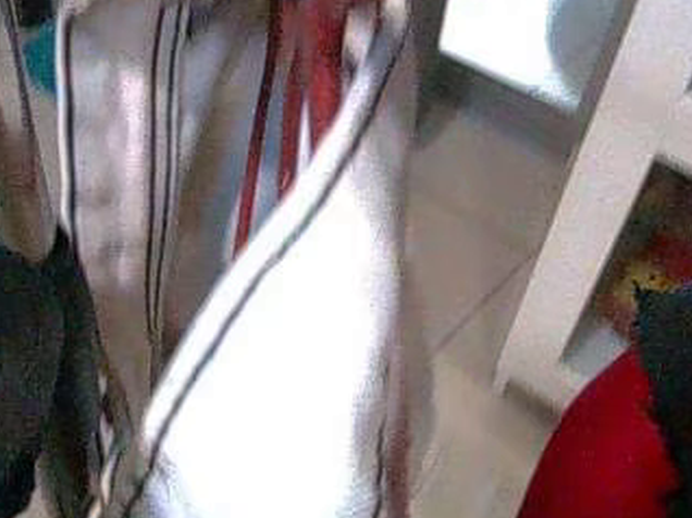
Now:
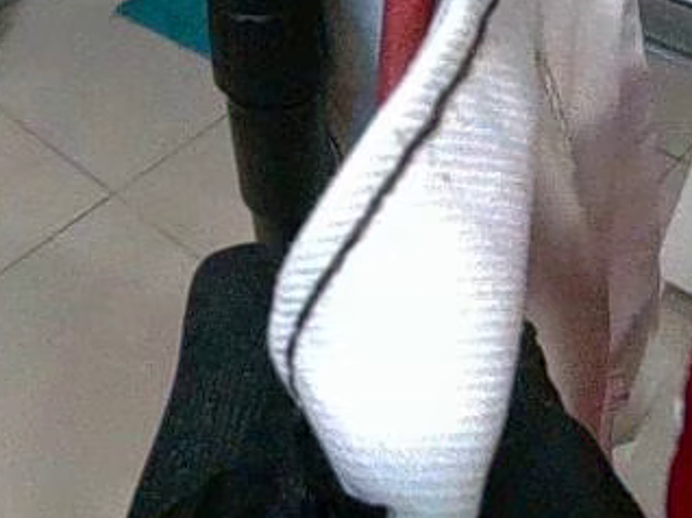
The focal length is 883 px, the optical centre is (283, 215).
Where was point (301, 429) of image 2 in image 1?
on the gripper
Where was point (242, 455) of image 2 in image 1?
on the gripper
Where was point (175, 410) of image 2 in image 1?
on the gripper
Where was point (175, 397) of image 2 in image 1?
on the gripper
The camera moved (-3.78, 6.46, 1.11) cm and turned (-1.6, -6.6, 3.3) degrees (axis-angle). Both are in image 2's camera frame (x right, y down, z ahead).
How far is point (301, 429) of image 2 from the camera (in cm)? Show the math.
In image 1: it moves with the camera, so can't triangulate
Estimated depth ≈ 6.2 cm
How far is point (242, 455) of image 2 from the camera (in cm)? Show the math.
In image 1: it moves with the camera, so can't triangulate
Estimated depth ≈ 6.1 cm
